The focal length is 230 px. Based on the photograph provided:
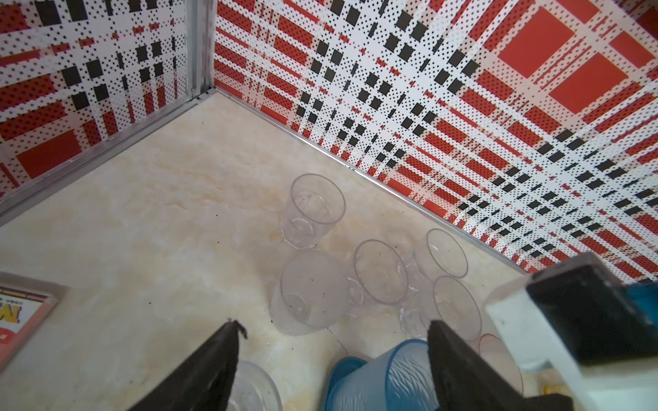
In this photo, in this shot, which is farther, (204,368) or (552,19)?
(552,19)

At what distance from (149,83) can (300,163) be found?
300mm

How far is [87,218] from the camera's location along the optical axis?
10.79 inches

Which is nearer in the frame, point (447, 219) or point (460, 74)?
point (460, 74)

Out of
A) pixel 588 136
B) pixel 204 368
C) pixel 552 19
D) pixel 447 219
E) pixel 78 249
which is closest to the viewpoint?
pixel 204 368

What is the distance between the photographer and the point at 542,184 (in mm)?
520

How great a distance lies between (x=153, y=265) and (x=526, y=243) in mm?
830

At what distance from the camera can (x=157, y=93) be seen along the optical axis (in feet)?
1.451

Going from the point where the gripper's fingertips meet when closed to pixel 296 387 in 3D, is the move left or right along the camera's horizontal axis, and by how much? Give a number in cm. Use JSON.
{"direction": "left", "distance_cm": 4.2}

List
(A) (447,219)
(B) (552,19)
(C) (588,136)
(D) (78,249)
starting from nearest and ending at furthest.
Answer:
(D) (78,249), (B) (552,19), (C) (588,136), (A) (447,219)

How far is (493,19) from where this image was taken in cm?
35.9

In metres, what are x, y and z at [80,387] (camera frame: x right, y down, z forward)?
(-0.222, 0.151, 0.202)

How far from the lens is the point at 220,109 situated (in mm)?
473

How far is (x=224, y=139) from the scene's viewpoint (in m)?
0.435

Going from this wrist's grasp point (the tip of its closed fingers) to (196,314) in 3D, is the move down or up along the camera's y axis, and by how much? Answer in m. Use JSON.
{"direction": "down", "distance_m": 0.071}

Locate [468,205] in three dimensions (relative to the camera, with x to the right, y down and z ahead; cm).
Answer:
(35.8, 0.6, 61.0)

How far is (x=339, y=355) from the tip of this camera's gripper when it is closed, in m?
0.256

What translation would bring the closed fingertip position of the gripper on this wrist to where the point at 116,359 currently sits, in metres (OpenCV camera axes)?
(-0.207, 0.090, 0.125)

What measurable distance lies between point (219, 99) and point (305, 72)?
190 mm

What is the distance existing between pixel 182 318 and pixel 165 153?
0.242 meters

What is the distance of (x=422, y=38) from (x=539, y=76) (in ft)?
0.684

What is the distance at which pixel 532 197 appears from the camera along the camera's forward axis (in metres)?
0.547

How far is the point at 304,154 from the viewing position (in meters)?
0.509

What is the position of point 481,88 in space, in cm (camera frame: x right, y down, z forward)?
(27.6, -19.8, 42.7)

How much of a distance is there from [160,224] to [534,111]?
64.3 centimetres

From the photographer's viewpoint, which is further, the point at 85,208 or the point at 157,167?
the point at 157,167

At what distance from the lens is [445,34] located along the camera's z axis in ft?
1.266
